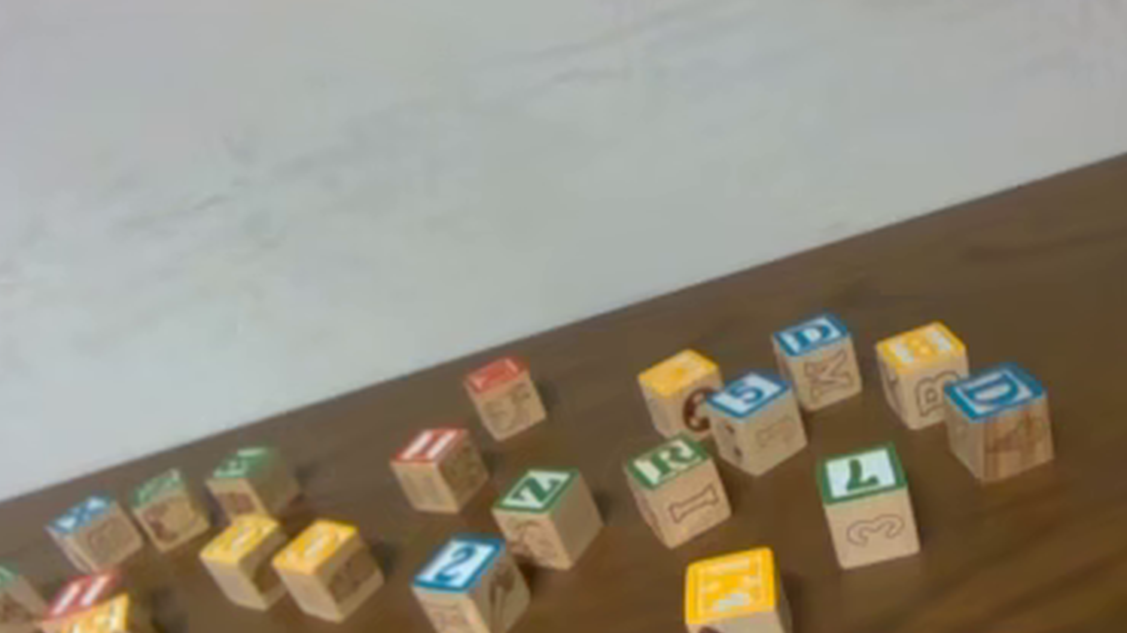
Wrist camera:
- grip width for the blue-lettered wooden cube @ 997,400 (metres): 0.038
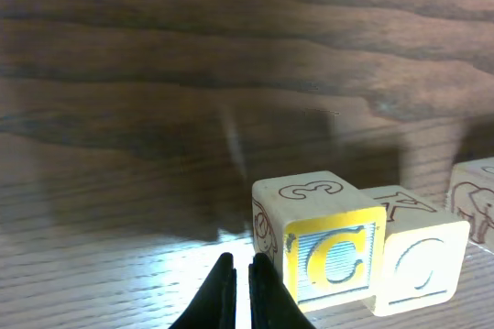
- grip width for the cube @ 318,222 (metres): 0.039
